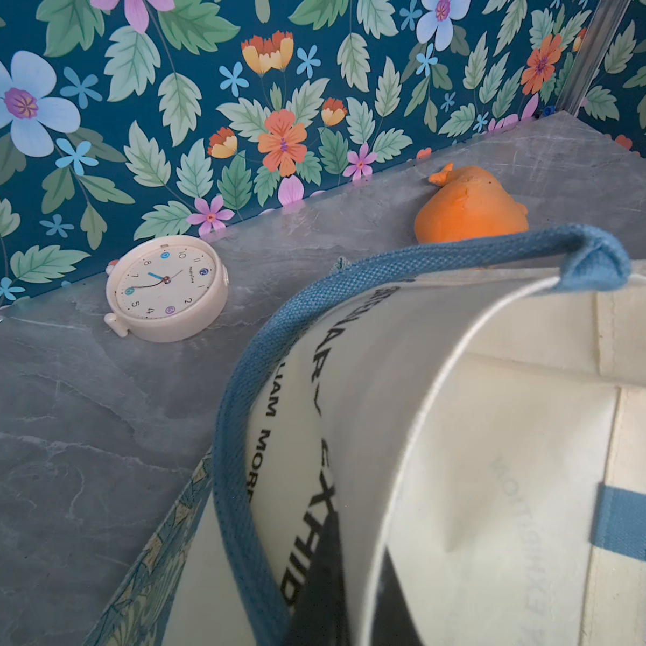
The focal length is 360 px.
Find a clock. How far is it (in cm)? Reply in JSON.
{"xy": [168, 281], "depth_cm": 41.7}
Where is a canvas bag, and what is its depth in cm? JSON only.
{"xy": [509, 440], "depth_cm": 20.5}
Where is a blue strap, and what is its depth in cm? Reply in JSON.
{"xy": [634, 517], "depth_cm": 19.4}
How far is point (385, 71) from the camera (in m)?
0.497
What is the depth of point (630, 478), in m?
0.197
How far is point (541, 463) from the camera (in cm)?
20.2
